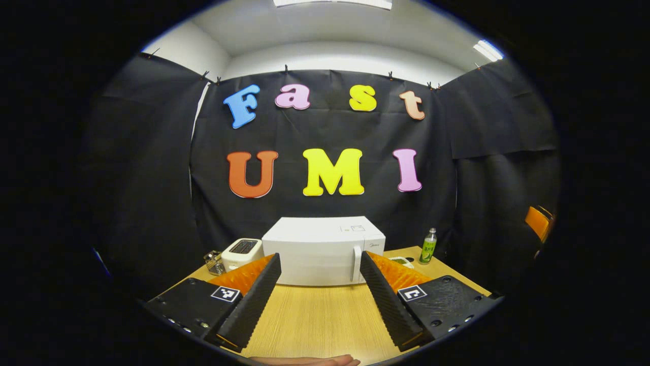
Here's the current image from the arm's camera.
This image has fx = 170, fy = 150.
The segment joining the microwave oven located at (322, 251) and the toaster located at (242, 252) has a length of 296 mm.
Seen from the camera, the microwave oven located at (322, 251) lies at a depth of 472 mm.
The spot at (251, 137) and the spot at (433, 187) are 1214 mm apart.
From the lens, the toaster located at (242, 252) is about 493 mm away.
